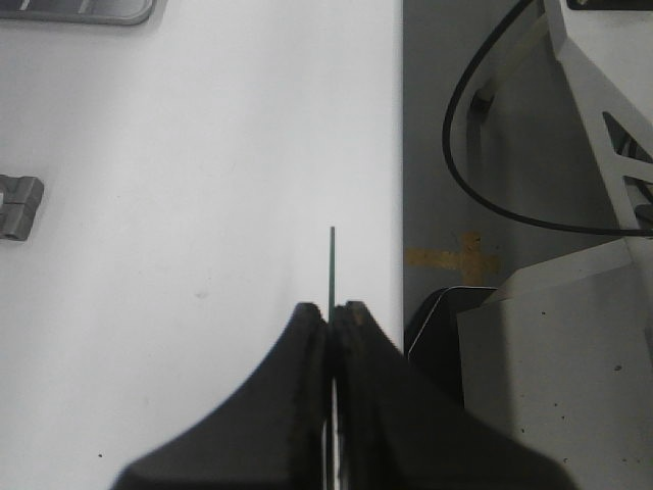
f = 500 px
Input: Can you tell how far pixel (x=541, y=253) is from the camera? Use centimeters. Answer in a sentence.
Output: Relative to the camera, pixel (x=541, y=253) sits at a depth of 108.6 centimeters.
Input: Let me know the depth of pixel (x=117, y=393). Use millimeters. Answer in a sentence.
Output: Pixel (x=117, y=393) is at a depth of 255 millimeters.
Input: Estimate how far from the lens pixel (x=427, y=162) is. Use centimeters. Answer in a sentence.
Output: Measured from the camera, pixel (x=427, y=162) is 118.5 centimeters away.
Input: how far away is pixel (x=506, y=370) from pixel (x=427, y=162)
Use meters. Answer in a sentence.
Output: A string stretched from pixel (x=427, y=162) to pixel (x=506, y=370) would measure 0.604 meters.
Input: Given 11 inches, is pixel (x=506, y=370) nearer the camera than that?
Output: No
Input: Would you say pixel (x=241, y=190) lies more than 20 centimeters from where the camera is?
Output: Yes
